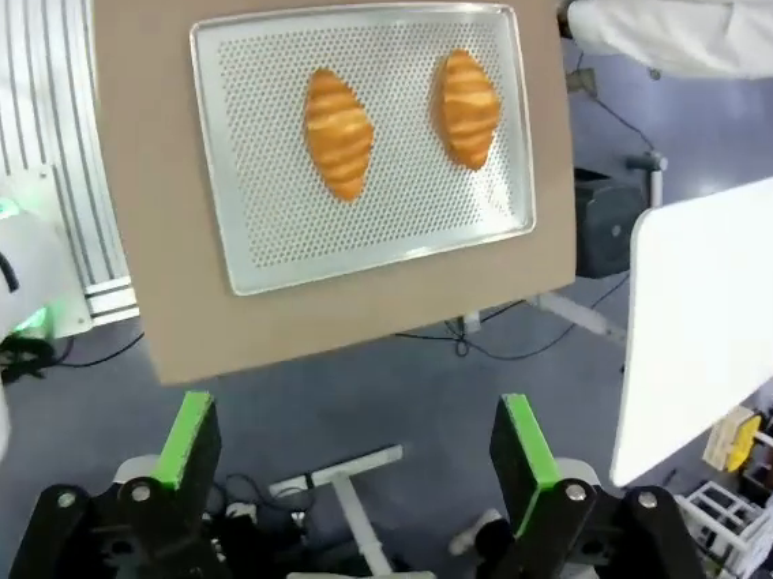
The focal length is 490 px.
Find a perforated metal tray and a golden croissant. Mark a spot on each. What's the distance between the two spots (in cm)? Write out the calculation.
Perforated metal tray: pixel (289, 235), depth ≈ 56.1 cm
Golden croissant: pixel (337, 123), depth ≈ 50.4 cm
Gap across the image ≈ 12.8 cm
Depth gap = 56.1 - 50.4 = 5.7 cm
Distance = √(gap across the image² + depth gap²) = √(12.8² + 5.7²) = 14.0 cm
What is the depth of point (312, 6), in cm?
51.2
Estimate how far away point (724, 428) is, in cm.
253.2
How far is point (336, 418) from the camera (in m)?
1.677
